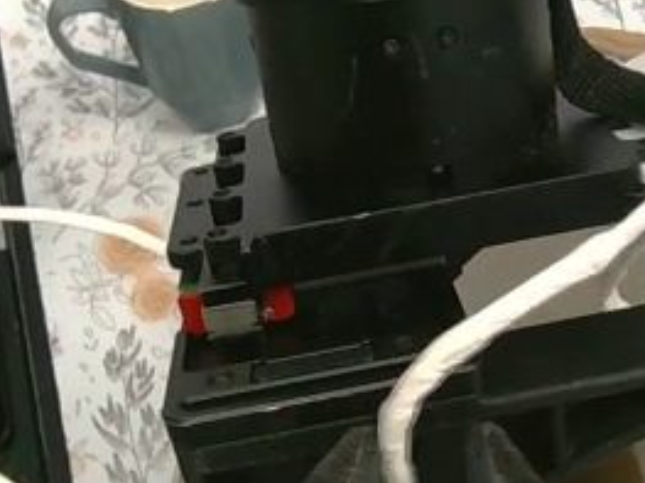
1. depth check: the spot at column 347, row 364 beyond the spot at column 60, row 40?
no
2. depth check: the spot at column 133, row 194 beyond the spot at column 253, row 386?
yes
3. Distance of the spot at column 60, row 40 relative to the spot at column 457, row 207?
0.449 m
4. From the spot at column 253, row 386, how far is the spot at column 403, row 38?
0.062 m
